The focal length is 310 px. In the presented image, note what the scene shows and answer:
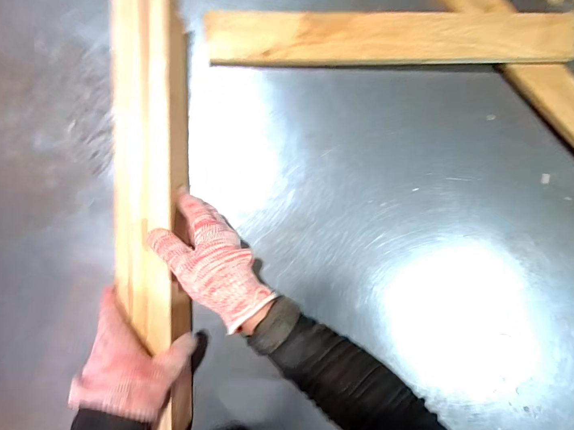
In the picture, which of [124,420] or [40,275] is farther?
[40,275]

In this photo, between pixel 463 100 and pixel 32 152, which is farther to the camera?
pixel 463 100

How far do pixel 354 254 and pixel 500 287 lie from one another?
0.238 metres

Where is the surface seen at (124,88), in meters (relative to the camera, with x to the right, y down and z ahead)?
(-0.170, -0.133, 0.336)

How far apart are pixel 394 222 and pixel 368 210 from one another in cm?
4.2

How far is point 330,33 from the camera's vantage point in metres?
0.400

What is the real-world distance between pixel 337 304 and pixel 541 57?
0.444m

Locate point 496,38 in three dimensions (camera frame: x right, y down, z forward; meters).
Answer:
(0.280, -0.234, 0.419)

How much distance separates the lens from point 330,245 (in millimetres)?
432

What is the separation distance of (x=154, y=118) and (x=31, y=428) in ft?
1.341

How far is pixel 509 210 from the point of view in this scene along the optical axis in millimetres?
461

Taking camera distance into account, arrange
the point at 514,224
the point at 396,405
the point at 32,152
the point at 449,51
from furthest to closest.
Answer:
the point at 514,224 → the point at 449,51 → the point at 32,152 → the point at 396,405

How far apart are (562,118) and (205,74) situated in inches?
19.65

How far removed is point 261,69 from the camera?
16.31 inches

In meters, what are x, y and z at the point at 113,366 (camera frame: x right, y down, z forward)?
(-0.166, 0.145, 0.296)

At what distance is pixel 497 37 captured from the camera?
0.419 meters

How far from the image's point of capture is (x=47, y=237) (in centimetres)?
38.8

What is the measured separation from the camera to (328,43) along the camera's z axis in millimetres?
402

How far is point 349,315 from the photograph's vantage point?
42.7 centimetres

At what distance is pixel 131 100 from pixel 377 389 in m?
0.379

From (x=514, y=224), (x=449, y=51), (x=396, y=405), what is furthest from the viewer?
(x=514, y=224)

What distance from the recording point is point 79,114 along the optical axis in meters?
0.388
